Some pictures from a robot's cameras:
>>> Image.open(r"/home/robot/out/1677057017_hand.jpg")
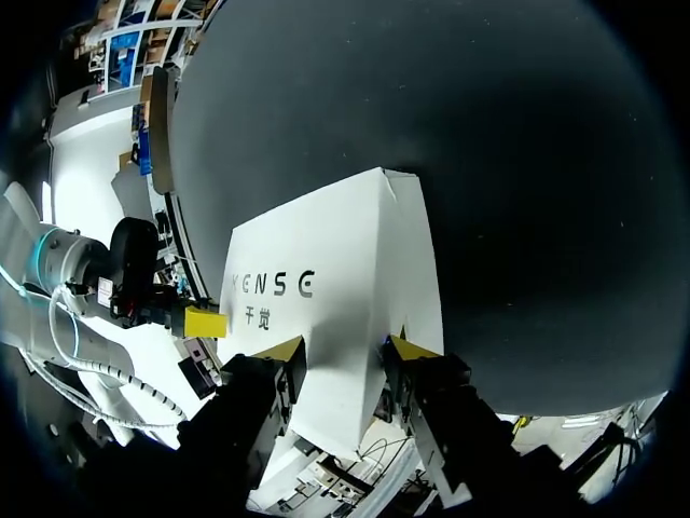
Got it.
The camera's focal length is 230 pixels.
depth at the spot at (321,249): 133 millimetres
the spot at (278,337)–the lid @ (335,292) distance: 63 millimetres
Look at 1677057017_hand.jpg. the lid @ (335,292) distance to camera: 121 millimetres
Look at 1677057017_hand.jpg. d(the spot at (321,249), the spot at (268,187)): 142 millimetres
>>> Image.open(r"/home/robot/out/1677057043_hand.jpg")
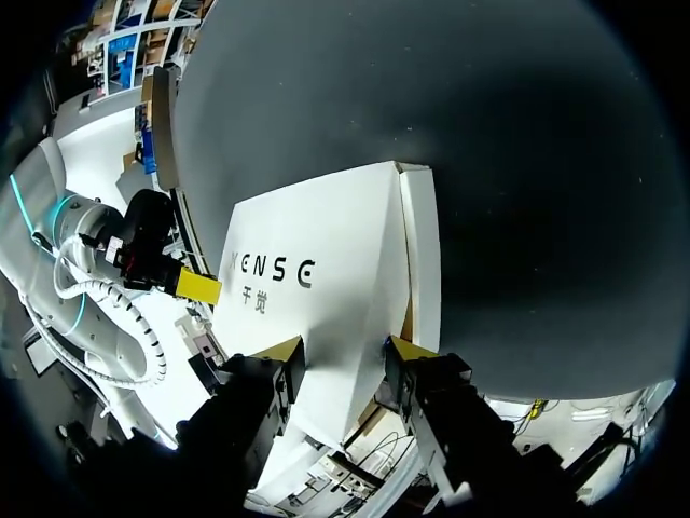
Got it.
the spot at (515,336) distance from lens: 117 millimetres
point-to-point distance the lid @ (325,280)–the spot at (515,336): 133 millimetres
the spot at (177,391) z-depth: 2158 millimetres
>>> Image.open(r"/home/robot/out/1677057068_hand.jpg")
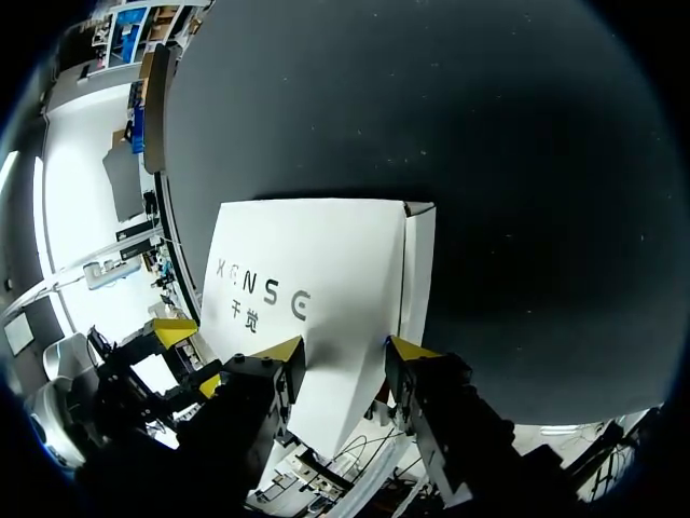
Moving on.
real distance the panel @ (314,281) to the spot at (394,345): 49 millimetres
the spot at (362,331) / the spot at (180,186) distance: 574 millimetres
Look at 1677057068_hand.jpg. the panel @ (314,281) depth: 109 millimetres
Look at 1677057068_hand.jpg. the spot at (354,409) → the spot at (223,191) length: 303 millimetres
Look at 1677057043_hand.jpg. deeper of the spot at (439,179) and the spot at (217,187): the spot at (217,187)
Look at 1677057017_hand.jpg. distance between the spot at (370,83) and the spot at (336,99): 32 millimetres
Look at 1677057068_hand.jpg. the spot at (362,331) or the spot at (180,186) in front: the spot at (362,331)
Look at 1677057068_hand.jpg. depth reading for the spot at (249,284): 139 millimetres
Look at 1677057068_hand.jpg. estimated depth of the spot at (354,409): 96 millimetres
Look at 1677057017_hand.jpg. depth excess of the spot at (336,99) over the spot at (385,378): 30 millimetres
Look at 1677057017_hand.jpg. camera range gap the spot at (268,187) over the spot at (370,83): 109 millimetres
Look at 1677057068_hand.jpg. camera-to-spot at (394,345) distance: 96 millimetres
